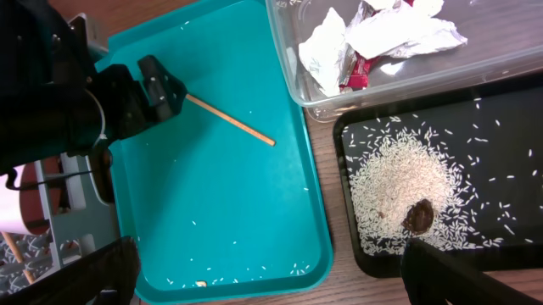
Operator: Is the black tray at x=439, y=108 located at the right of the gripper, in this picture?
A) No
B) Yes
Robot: B
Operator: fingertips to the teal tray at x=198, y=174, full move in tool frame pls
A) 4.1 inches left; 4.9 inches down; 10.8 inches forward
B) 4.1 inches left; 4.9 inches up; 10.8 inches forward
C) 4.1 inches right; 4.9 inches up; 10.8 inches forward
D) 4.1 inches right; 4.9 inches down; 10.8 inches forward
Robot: A
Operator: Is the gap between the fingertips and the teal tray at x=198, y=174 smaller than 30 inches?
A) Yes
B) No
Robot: A
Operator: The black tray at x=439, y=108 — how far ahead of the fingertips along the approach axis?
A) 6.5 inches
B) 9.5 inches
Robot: B
